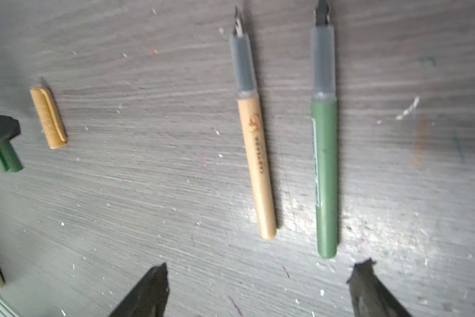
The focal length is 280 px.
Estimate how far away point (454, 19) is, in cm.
10.4
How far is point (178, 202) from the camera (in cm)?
21.2
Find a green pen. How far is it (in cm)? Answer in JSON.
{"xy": [324, 60], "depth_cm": 12.7}
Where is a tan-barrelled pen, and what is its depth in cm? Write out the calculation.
Location: (251, 119)
Edges: (234, 14), (271, 239)
Apparent size = √((271 − 234)² + (239 − 14)²) = 228 px
True size ≈ 12.1 cm
Depth = focal length × true size / apparent size = 280 × 12.1 / 228 = 14.9 cm
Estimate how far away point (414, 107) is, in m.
0.117
